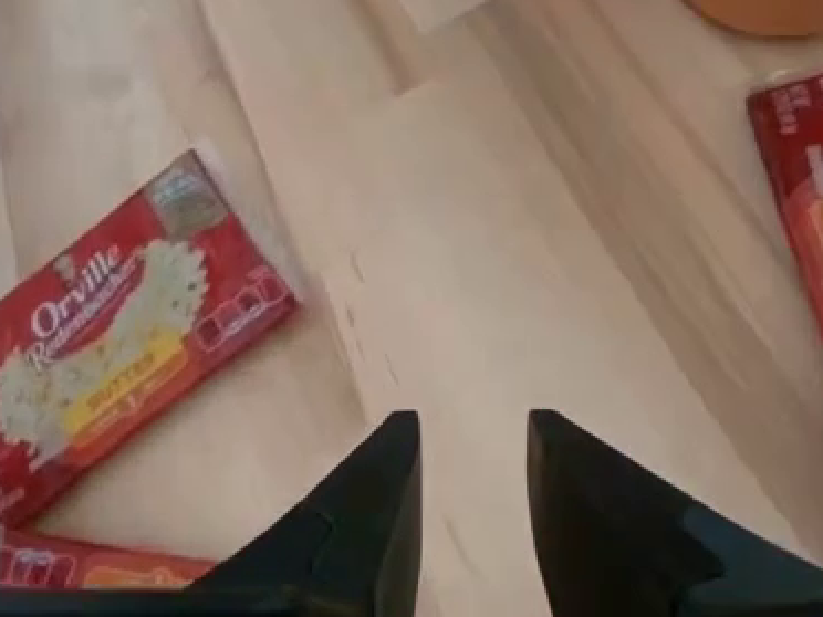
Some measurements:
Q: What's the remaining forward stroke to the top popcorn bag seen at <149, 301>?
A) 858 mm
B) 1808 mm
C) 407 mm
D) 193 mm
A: D)
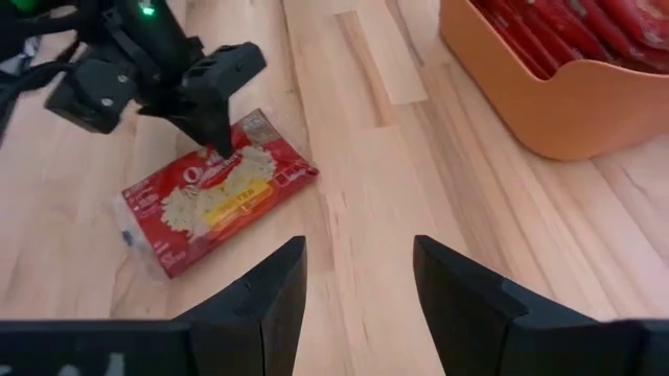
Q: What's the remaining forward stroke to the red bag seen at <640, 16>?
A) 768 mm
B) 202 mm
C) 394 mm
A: B)
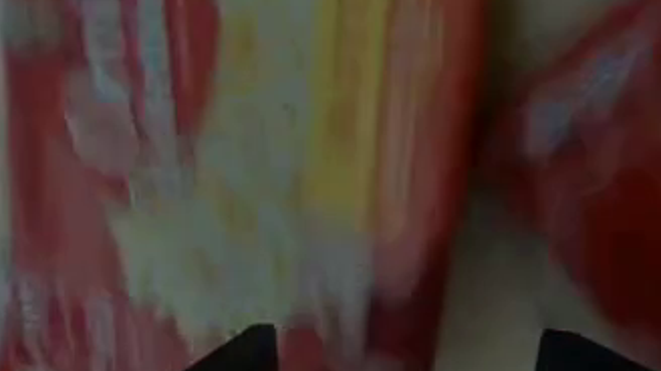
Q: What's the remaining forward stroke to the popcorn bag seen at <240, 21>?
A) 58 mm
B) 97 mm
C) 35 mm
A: C)
